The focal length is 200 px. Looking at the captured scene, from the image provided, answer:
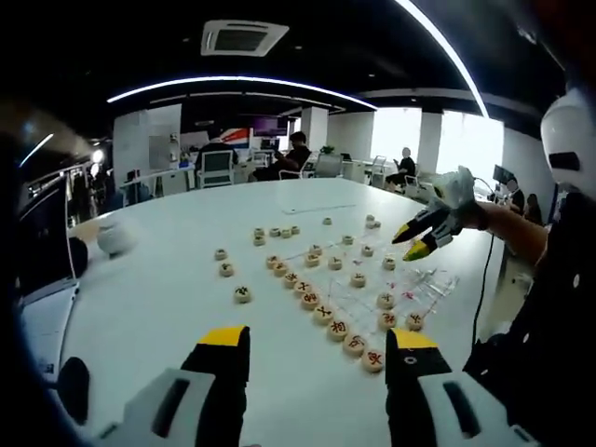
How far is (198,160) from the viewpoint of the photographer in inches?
86.46

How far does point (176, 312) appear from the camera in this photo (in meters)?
0.219

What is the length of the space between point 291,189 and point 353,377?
0.856 m

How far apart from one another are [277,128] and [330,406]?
3.426 metres

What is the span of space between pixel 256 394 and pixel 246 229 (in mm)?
400

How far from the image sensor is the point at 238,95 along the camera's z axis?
390.0cm

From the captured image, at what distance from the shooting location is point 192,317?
0.219 m

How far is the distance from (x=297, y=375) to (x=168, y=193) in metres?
3.238

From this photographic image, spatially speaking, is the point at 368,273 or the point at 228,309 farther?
the point at 368,273

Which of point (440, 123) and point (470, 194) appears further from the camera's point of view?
point (440, 123)

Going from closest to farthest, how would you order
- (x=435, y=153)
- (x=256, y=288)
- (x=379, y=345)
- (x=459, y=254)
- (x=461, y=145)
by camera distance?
(x=379, y=345), (x=256, y=288), (x=459, y=254), (x=461, y=145), (x=435, y=153)

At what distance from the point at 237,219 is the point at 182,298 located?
33.4cm

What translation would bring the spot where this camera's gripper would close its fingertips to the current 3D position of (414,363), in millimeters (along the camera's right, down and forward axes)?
(49, 5, -57)

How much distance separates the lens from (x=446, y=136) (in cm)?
320.2

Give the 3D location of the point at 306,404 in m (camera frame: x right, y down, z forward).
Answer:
(-0.005, 0.155, 0.138)

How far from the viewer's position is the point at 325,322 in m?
0.233

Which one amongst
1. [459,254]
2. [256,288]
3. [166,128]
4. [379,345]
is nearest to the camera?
[379,345]

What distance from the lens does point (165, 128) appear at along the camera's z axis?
8.119 feet

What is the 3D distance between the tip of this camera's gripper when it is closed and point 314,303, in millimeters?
137

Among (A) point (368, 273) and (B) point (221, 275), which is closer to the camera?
(B) point (221, 275)

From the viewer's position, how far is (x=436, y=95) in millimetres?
2504

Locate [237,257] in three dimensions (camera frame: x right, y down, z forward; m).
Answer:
(-0.147, 0.033, 0.364)

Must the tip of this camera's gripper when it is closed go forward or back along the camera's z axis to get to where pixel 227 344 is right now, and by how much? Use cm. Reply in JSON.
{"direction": "back", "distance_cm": 4.6}

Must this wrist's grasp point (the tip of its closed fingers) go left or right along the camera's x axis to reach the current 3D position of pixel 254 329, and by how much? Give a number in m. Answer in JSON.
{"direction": "left", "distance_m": 0.069}

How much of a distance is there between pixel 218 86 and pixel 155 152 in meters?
2.199

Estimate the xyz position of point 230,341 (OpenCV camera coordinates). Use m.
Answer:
(-0.040, 0.049, 0.081)

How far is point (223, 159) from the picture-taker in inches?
91.35
